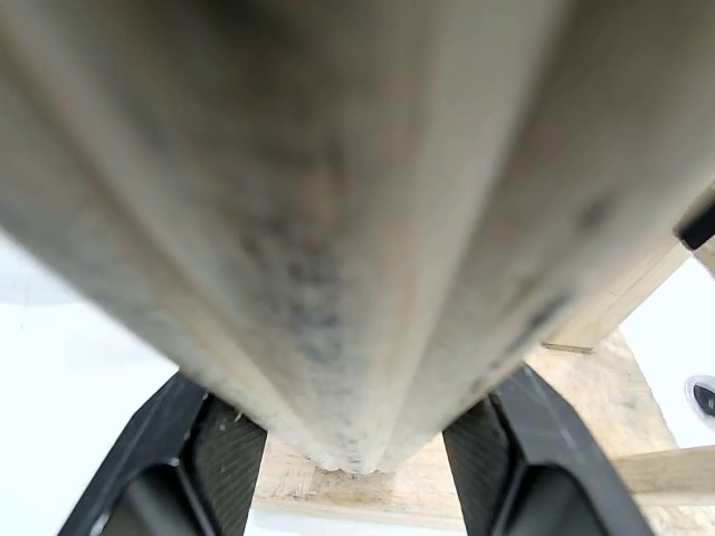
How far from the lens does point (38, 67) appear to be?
28mm

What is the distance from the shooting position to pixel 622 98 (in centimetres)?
2.9

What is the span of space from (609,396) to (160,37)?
0.239m

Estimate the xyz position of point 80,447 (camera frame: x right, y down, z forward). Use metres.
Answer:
(-0.144, 0.083, 0.176)

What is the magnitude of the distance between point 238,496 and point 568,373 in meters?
0.195

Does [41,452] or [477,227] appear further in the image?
[41,452]

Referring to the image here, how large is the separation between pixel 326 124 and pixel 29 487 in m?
0.236

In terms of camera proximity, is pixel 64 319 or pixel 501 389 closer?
pixel 501 389

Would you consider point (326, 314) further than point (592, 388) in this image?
No

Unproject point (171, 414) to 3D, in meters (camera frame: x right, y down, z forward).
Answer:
(-0.033, 0.023, 0.062)

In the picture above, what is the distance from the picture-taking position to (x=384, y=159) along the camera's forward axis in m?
0.032

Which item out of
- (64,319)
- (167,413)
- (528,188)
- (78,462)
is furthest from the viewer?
(64,319)

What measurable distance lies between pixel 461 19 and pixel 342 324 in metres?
0.034

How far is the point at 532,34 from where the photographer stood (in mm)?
27

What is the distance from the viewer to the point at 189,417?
61mm

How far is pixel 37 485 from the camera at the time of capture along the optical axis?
164 mm

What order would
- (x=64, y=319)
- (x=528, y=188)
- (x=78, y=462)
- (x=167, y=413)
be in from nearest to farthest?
1. (x=528, y=188)
2. (x=167, y=413)
3. (x=78, y=462)
4. (x=64, y=319)

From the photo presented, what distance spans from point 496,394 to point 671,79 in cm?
5.1

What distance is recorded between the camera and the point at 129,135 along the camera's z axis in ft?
0.103

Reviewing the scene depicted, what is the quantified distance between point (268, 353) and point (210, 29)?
0.039 meters

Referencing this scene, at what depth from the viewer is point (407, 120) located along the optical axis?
3.0 centimetres

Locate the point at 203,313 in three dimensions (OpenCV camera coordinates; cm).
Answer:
(-2.0, 0.3, 4.6)

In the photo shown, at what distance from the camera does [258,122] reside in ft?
0.099
